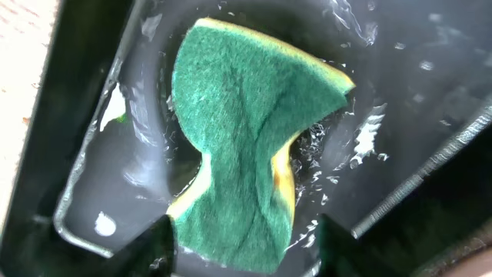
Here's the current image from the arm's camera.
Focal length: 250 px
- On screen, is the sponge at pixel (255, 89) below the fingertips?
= no
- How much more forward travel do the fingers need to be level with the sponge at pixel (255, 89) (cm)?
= 2.4
